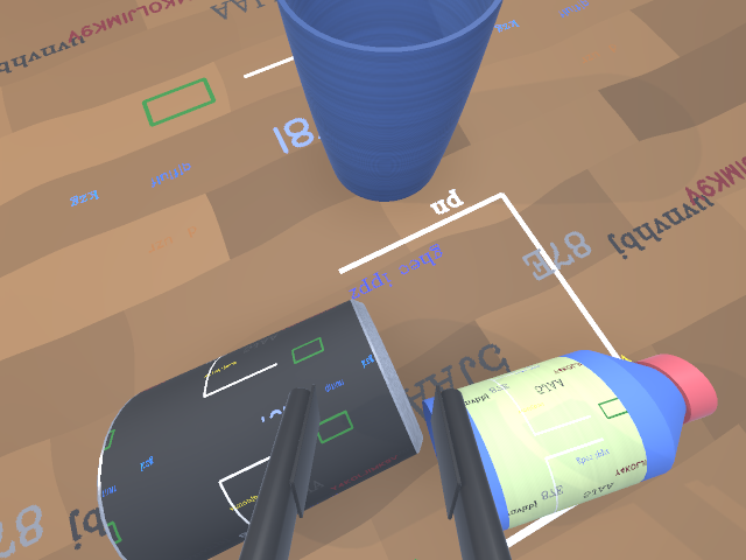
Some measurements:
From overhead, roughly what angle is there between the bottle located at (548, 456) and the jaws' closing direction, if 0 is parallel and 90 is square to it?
about 17°
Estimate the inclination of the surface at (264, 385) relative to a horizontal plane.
about 21°
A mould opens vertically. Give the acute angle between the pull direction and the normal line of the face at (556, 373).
about 60°
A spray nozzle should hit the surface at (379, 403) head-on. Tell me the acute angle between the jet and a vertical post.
about 12°
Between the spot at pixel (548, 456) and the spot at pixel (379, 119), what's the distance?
about 15 centimeters
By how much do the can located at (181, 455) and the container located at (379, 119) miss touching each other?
about 8 centimeters
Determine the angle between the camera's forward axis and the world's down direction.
about 16°
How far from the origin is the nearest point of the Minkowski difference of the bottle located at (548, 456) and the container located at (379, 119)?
about 12 centimeters
